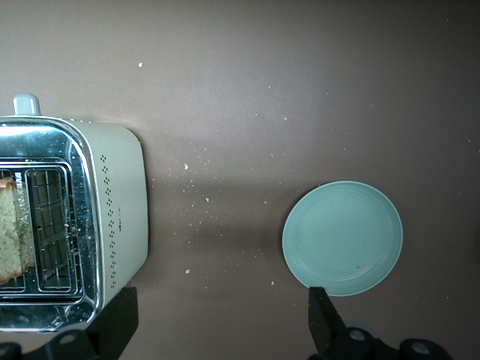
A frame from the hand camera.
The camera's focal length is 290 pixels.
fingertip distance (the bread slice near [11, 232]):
27.4 centimeters
